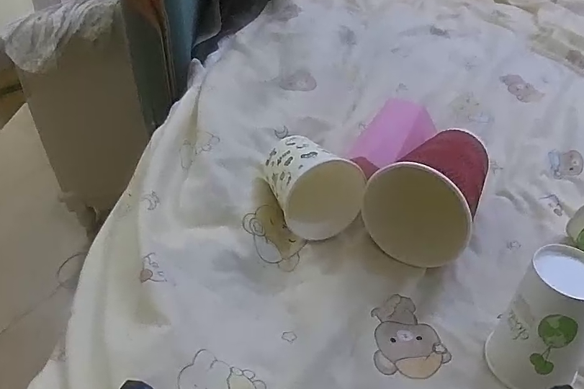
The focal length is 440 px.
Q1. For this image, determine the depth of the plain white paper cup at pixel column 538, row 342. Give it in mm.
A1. 246 mm

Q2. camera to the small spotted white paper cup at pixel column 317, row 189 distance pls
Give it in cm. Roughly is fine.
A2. 33 cm

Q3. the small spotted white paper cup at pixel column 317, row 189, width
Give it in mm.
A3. 89 mm

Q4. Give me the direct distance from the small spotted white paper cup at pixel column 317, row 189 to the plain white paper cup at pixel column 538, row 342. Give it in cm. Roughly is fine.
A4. 19 cm

